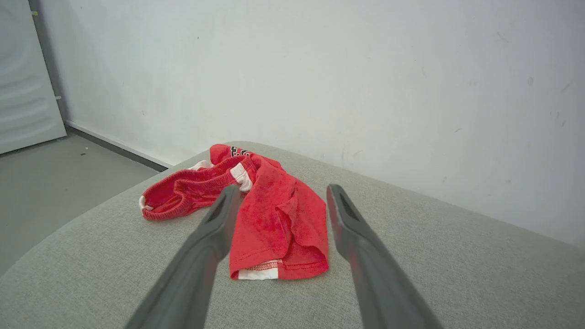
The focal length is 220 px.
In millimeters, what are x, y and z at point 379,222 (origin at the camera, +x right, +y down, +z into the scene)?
(127, 92, 321)

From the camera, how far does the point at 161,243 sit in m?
0.255

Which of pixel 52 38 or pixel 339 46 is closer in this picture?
pixel 339 46

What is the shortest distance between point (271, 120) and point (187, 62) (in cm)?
36.1

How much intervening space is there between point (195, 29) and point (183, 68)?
14.3 centimetres

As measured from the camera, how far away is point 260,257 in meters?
0.246

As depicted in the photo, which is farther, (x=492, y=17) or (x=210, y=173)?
(x=492, y=17)

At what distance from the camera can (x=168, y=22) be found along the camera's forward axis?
2.385 feet

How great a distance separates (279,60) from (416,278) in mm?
584

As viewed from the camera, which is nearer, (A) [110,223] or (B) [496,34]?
(A) [110,223]

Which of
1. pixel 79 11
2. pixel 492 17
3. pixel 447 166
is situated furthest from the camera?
pixel 79 11

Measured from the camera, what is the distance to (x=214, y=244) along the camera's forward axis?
7.4cm

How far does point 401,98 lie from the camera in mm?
541

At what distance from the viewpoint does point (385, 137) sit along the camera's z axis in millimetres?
596

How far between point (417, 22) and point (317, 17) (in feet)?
0.737

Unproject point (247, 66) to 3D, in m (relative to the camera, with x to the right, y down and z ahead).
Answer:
(-0.129, -0.274, 0.679)

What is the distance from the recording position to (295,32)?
1.902ft

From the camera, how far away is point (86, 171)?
986mm

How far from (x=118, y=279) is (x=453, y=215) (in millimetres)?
464

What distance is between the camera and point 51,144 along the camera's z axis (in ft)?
3.660

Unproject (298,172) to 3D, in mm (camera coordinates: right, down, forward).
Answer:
(14, 28, 420)

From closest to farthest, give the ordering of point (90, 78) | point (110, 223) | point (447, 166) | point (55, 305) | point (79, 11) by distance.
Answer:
1. point (55, 305)
2. point (110, 223)
3. point (447, 166)
4. point (79, 11)
5. point (90, 78)

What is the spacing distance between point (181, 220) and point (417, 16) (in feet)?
1.911
